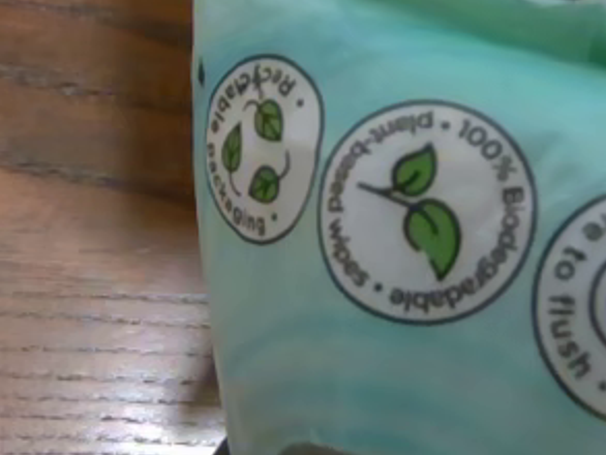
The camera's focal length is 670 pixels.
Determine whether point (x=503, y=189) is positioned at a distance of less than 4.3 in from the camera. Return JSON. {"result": true}
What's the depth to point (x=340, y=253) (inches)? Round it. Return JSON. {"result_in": 3}
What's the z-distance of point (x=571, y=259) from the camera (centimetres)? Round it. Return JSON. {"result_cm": 6}
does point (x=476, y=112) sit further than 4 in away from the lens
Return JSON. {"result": false}
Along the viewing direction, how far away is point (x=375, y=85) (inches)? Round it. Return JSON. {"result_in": 3}
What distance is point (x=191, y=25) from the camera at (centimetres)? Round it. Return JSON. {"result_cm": 11}
